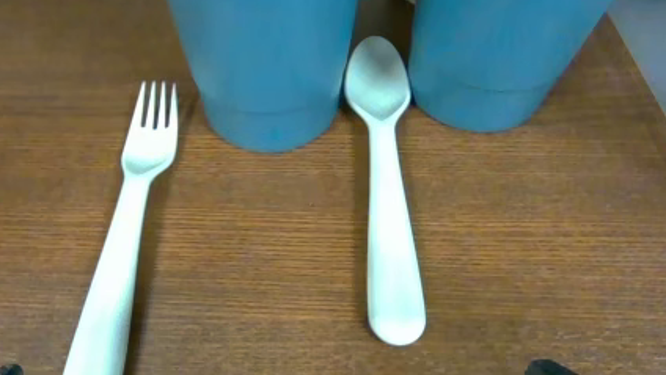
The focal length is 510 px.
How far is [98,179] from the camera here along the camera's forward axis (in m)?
0.235

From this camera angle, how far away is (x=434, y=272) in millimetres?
218

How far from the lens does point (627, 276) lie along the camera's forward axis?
0.726 feet

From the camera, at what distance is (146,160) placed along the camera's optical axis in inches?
9.33

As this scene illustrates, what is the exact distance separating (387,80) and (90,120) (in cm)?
15.5

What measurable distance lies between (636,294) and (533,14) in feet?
0.393

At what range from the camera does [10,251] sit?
212 millimetres

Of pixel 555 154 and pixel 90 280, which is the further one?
pixel 555 154

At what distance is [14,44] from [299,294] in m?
0.230

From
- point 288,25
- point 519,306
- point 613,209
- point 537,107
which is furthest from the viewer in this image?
point 537,107

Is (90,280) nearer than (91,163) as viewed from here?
Yes

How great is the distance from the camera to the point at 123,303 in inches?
7.58

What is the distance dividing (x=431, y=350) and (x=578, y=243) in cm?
8.3

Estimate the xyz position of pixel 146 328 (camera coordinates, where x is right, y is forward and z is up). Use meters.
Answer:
(-0.075, 0.197, -0.057)

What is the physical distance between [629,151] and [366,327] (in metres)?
0.157

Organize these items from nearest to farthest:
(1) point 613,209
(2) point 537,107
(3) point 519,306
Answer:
(3) point 519,306, (1) point 613,209, (2) point 537,107

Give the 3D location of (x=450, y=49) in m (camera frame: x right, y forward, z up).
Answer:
(0.050, 0.229, 0.059)

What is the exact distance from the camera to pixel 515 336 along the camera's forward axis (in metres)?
0.204

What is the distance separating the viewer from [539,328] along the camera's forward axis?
8.14 inches

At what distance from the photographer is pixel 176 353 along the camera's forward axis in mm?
192

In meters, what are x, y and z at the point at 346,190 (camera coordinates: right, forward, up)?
(0.005, 0.239, -0.002)

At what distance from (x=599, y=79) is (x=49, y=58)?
11.93 inches

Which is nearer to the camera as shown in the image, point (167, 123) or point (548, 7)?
point (548, 7)
